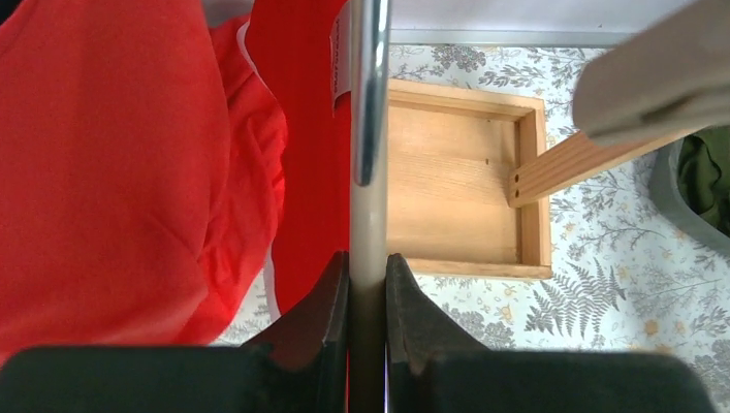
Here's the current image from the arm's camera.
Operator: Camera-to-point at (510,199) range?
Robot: Measured from the camera, the point at (510,199) is 59.4 cm away.
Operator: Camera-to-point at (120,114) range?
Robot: Measured from the camera, the point at (120,114) is 31.8 cm away.
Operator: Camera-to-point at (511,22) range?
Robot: Measured from the camera, the point at (511,22) is 65.5 cm away.
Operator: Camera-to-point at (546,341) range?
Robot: Measured from the camera, the point at (546,341) is 56.9 cm away.
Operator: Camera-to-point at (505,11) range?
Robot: Measured from the camera, the point at (505,11) is 63.0 cm away.
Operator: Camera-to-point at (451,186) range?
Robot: Measured from the camera, the point at (451,186) is 58.9 cm away.
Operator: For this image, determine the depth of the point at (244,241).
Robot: The point at (244,241) appears at a camera distance of 48.6 cm.
